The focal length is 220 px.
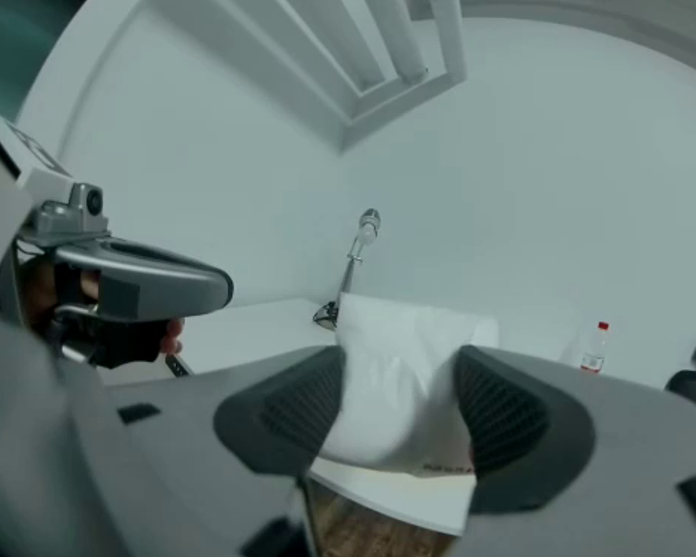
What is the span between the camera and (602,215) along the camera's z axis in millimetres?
441

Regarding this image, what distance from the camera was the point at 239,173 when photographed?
0.660m

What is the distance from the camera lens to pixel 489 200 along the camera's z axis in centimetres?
65.6

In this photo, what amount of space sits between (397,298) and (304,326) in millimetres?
352

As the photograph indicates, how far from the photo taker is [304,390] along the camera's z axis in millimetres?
91

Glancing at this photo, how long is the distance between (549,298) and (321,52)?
4.334 feet

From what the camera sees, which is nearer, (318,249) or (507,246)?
(507,246)

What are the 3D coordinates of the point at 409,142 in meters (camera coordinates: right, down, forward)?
(0.242, -0.570, 0.805)

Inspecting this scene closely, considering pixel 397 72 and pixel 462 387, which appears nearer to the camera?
pixel 462 387

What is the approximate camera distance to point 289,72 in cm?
63.2

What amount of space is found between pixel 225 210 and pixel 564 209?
1.127 meters

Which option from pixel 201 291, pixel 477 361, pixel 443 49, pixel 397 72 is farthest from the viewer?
pixel 397 72

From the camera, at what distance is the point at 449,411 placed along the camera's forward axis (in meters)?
0.110

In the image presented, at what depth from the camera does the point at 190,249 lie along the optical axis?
2.017ft

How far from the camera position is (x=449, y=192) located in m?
0.732

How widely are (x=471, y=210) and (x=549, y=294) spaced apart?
40.1 cm

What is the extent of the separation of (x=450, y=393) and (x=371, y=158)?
986mm

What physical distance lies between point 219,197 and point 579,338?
4.105 ft

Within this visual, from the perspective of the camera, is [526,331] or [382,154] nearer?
[526,331]

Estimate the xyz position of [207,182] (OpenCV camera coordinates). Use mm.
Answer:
(-425, -262, 594)

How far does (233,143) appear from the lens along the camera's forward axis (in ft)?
1.986

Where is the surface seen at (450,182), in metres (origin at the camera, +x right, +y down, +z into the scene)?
(0.379, -0.355, 0.726)

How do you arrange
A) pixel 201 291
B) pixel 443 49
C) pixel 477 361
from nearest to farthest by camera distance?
1. pixel 477 361
2. pixel 201 291
3. pixel 443 49
